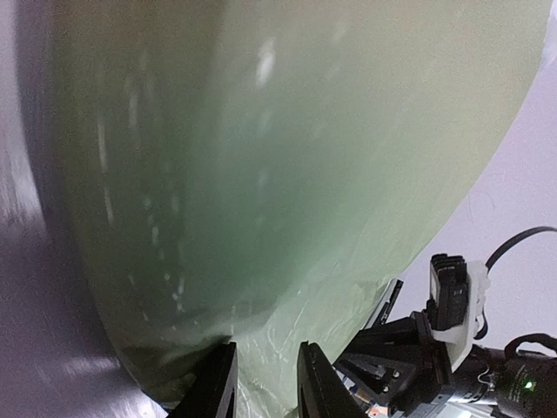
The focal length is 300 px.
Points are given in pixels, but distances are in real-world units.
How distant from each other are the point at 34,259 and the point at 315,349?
0.080 m

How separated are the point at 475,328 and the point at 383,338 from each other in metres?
0.081

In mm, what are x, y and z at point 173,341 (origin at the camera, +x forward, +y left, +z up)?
(75, 28, -39)

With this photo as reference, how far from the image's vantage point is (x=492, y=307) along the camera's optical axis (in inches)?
22.99

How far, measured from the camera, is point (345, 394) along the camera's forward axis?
6.1 cm

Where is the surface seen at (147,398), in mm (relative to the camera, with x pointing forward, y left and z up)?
(73, 39, -61)

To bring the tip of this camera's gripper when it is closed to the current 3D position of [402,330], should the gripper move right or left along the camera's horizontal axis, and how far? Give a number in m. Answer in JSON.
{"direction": "right", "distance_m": 0.115}

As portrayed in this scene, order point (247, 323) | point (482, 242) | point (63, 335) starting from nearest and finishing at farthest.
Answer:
point (63, 335) < point (247, 323) < point (482, 242)

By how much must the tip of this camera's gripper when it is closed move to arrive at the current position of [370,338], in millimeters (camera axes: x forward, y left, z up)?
(134, -85, -64)

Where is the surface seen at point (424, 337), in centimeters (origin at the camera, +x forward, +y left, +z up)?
(20.9, -12.8, -11.2)

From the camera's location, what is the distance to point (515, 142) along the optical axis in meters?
0.504

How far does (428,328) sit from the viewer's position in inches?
8.52

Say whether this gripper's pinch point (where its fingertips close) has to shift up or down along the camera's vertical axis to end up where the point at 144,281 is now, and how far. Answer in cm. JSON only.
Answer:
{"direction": "up", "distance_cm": 3.4}

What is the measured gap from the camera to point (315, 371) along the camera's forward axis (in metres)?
0.073

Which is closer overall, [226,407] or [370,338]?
[226,407]

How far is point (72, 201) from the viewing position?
0.044m

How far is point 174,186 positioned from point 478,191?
0.721 metres

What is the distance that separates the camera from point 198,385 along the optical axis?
0.216 feet

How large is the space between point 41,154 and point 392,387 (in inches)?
10.46

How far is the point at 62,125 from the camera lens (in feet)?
0.127

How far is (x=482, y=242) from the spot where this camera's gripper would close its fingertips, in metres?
0.711

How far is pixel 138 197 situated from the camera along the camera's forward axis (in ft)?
0.183

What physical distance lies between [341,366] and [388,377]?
0.138 ft

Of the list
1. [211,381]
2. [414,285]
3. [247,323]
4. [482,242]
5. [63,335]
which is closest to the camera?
[63,335]

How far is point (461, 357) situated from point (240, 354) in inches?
7.44

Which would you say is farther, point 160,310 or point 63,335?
point 160,310
